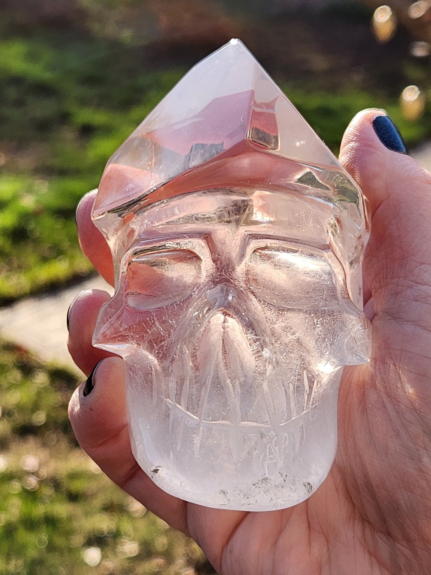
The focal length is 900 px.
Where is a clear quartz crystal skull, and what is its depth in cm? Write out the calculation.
Pixel: (234, 288)
Edges: (223, 47), (244, 509)
Size in the image = √((244 − 223)² + (509 − 47)²) = 462 px
Actual size ≈ 11.3 cm
Depth = focal length × actual size ÷ size in the image = 900 × 11.3 ÷ 462 = 22.0 cm
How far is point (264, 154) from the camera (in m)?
0.193
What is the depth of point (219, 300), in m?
0.217
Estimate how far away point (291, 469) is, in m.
0.220
